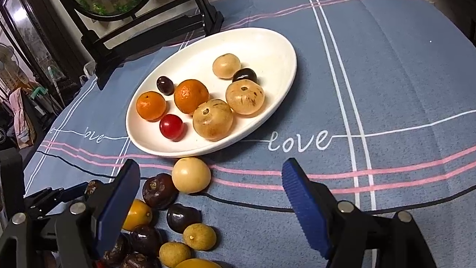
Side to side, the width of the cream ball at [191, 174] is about 1.6in.
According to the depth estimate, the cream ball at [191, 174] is 8.2in from the camera.
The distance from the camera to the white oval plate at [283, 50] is 11.3in.
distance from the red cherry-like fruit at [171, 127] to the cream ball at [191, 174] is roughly 3.0in
